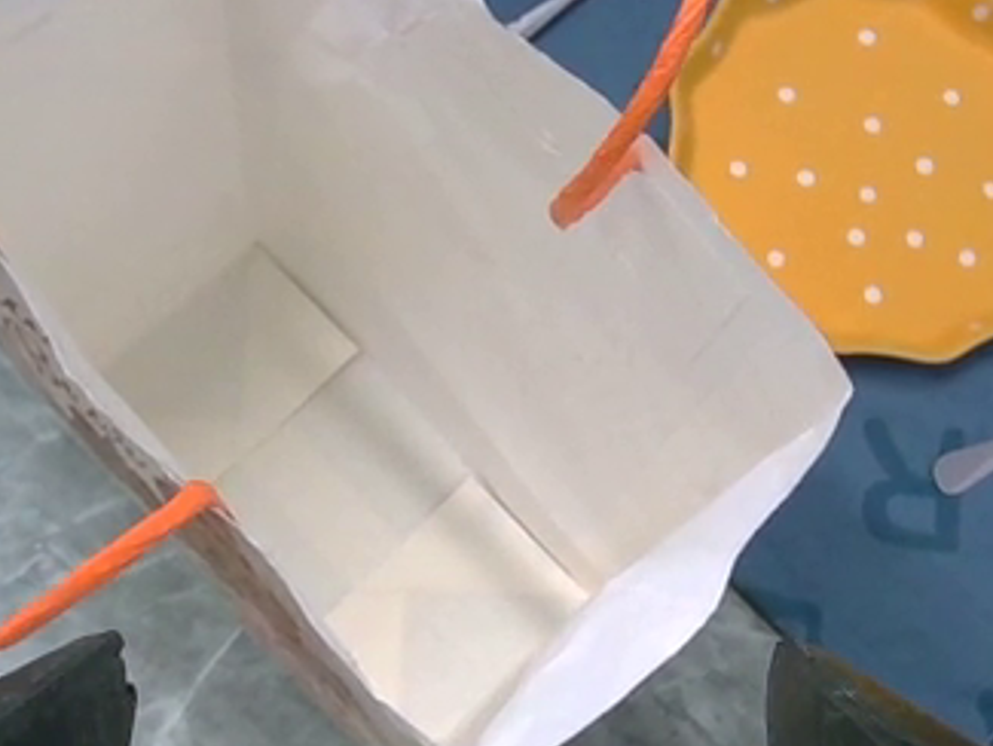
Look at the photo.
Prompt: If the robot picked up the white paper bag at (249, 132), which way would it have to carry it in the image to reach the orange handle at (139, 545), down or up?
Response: down

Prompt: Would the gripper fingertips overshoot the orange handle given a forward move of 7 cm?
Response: Yes.

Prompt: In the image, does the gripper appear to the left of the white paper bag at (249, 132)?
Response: No.

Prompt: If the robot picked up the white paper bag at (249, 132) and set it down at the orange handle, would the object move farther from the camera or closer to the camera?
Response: closer

